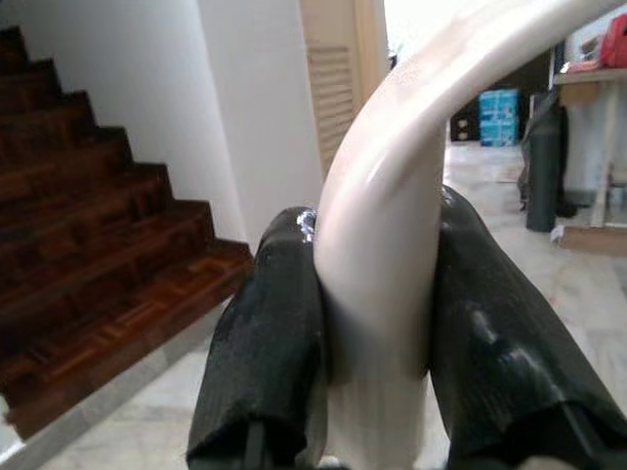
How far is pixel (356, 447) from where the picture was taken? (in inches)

The camera is 3.4 inches from pixel (356, 447).

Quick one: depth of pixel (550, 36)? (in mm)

Maybe 80 millimeters.

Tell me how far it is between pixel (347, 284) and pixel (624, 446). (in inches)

Looks like 2.6 inches.

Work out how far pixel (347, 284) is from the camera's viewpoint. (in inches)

Estimated at 2.5 inches.

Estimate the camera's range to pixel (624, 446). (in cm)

It's 7.9 centimeters away.

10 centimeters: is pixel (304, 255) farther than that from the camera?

Nope.

